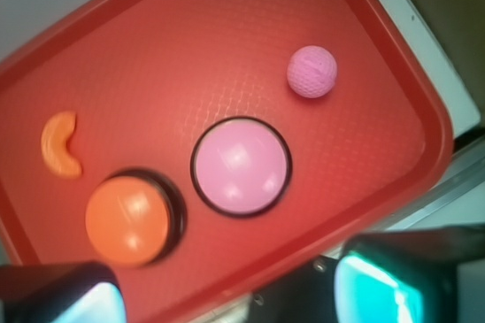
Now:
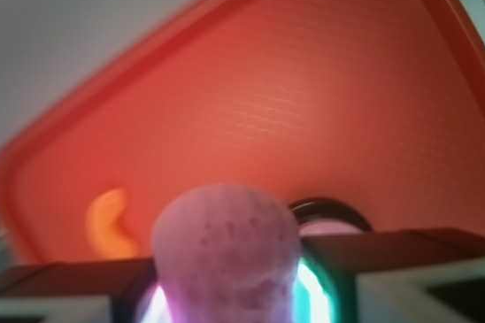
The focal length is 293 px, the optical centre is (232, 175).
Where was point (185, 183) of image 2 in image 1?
[132, 110]
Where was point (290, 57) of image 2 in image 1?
[221, 8]
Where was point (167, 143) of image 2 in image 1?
[119, 76]
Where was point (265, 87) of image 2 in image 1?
[201, 30]
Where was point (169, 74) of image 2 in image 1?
[125, 22]
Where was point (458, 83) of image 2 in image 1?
[358, 27]
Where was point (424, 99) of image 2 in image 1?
[329, 40]
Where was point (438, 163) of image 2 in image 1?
[345, 91]
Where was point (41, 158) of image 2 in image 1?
[11, 93]
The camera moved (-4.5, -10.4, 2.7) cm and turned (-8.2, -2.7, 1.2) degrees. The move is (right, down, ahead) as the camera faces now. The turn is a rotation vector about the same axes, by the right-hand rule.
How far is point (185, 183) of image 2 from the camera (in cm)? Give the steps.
Same point in image 1: (132, 110)
Lens distortion: small
Without the rotation = (132, 110) rotated by (8.2, 2.7, -1.2) degrees = (141, 68)
Disparity in y = 68 - 183 = -115 px
Pixels from centre = 68 - 175 = -107 px
Depth = (focal length * move down - pixels from centre * move ahead) / disparity = (293 * (-10.4) - (-107) * 2.7) / (-115) = (-3047.2 - (-288.9)) / (-115) = -2758.3 / (-115) = 24.0 cm
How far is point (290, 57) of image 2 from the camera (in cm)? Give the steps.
Same point in image 1: (221, 8)
Lens distortion: small
Without the rotation = (221, 8) rotated by (8.2, 2.7, -1.2) degrees = (230, -53)
Disparity in y = -53 - 57 = -110 px
Pixels from centre = -53 - 175 = -228 px
Depth = (focal length * move down - pixels from centre * move ahead) / disparity = (293 * (-10.4) - (-228) * 2.7) / (-110) = (-3047.2 - (-615.6)) / (-110) = -2431.6 / (-110) = 22.1 cm
